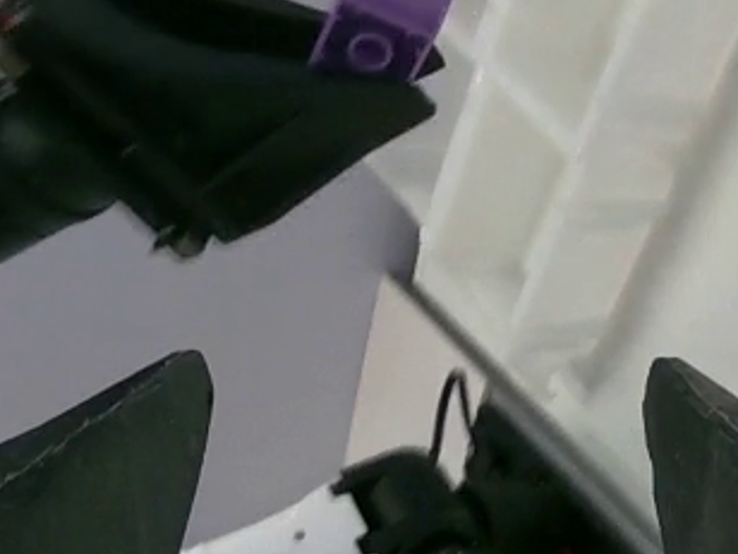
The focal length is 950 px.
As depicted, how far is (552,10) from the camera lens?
1.808 feet

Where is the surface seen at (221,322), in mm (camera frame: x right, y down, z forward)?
(-125, 39, 826)

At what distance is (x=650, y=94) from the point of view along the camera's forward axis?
47.9 cm

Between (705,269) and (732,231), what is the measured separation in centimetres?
3.0

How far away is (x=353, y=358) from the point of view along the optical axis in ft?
2.947

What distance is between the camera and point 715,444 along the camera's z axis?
0.104 metres

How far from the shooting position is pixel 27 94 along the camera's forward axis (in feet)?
0.953

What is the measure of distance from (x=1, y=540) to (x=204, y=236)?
231 millimetres

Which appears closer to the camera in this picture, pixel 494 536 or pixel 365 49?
pixel 365 49

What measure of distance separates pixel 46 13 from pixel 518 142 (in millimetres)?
380

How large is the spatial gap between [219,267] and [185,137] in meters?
0.512

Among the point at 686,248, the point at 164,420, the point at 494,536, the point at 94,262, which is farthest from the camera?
the point at 94,262

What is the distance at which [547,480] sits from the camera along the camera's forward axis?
62.9 cm

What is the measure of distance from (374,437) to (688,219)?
0.445m

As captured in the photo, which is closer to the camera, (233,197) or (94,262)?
(233,197)

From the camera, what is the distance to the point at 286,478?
3.053 ft

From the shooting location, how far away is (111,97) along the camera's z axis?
11.34 inches

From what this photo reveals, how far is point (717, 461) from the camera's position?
0.103 m

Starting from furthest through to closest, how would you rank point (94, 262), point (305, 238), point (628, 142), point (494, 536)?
1. point (305, 238)
2. point (94, 262)
3. point (494, 536)
4. point (628, 142)

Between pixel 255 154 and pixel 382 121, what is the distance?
0.041 metres

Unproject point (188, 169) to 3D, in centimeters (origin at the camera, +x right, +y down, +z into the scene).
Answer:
(-5.6, -3.4, 30.0)

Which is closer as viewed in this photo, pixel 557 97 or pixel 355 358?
pixel 557 97

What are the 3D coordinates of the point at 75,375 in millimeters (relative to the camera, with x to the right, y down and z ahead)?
(-238, 80, 793)
